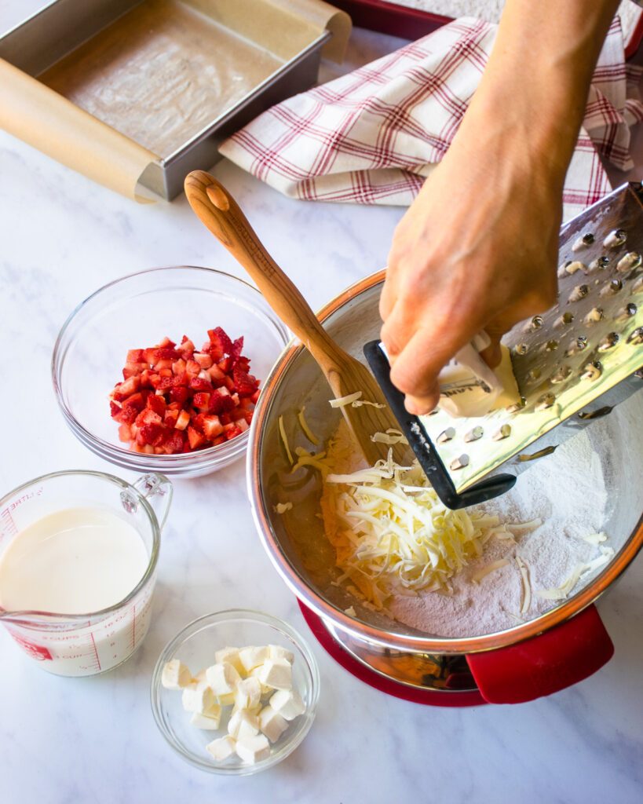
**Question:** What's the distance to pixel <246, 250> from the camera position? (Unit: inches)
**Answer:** The depth is 32.0 inches.

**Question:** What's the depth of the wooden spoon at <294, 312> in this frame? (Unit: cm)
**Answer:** Roughly 82.4 centimetres.

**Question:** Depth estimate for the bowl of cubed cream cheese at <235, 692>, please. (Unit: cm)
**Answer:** 82.4 centimetres.

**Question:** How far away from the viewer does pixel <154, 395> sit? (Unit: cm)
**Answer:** 91.6 centimetres from the camera.

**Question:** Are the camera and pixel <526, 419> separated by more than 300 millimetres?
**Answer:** Yep.

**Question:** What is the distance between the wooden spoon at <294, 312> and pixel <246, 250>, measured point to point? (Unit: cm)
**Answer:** Approximately 5.1 centimetres.

